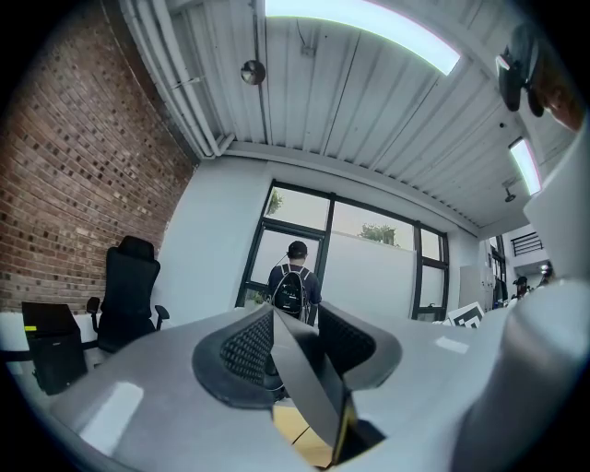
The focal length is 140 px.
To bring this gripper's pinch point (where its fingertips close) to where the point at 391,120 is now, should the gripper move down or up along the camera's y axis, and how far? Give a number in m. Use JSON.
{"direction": "up", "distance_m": 1.248}

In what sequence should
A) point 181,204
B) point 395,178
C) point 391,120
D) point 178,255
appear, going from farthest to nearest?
point 395,178 → point 181,204 → point 178,255 → point 391,120

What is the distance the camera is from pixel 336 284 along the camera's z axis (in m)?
1.725

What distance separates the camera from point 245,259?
63.56 inches

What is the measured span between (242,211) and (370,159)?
1790mm

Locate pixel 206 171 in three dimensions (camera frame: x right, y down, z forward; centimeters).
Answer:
(-126.8, -92.6, 173.0)

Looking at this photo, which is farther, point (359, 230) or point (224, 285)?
point (359, 230)

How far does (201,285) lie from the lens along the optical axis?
52.35 inches

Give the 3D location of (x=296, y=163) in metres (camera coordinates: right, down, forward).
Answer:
(0.027, -0.975, 1.763)

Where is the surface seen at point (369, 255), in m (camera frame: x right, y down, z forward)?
(1.083, 0.294, 1.869)

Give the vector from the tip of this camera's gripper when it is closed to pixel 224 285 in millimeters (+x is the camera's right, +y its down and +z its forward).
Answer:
(-755, 480, 1246)

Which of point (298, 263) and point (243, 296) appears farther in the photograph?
point (243, 296)

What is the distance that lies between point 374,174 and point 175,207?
280.6cm

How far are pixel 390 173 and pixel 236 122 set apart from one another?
2246mm

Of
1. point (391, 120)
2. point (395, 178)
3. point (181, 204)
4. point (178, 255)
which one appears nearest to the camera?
point (391, 120)

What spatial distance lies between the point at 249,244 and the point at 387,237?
6.755 feet

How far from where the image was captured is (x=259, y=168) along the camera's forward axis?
1.794m

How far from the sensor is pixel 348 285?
1733 mm

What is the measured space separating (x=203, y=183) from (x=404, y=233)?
3234 mm

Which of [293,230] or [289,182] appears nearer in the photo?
[293,230]

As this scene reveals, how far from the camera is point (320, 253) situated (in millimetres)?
1797

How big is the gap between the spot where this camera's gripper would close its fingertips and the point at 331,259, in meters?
1.786

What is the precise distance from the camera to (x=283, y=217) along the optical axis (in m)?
1.933

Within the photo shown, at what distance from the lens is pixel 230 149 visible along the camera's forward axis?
1.704m

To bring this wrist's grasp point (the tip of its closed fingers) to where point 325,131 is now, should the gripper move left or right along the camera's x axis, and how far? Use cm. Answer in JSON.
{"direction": "right", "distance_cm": 36.0}

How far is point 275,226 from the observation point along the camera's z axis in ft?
5.990

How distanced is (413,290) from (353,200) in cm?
178.5
